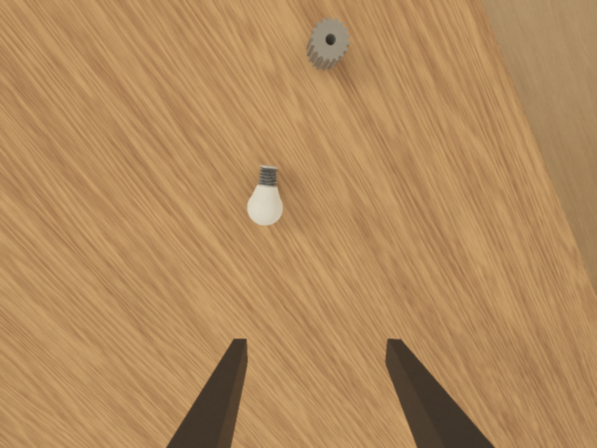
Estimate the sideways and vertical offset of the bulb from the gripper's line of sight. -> 0.027 metres left; 0.056 metres up
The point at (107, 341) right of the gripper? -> no
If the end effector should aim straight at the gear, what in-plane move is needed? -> 0.006 metres right; 0.134 metres up
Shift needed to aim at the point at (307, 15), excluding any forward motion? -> 0.002 metres left; 0.158 metres up
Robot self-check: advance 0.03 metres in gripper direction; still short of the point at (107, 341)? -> yes
